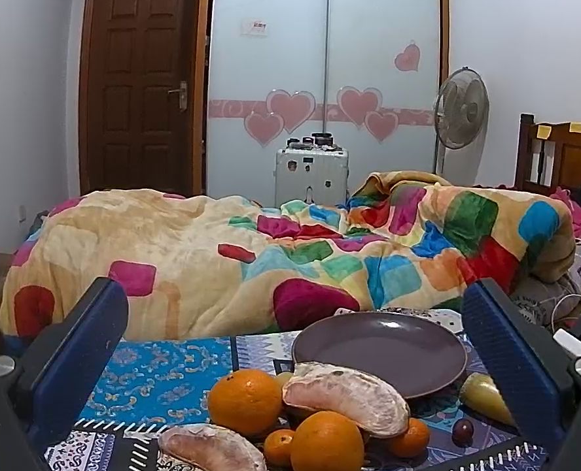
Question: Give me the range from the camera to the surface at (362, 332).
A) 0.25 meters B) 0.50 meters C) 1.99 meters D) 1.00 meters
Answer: B

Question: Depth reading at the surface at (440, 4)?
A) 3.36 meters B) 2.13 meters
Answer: B

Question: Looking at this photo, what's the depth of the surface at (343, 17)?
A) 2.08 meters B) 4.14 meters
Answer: A

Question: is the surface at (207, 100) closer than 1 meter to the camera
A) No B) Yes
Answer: A

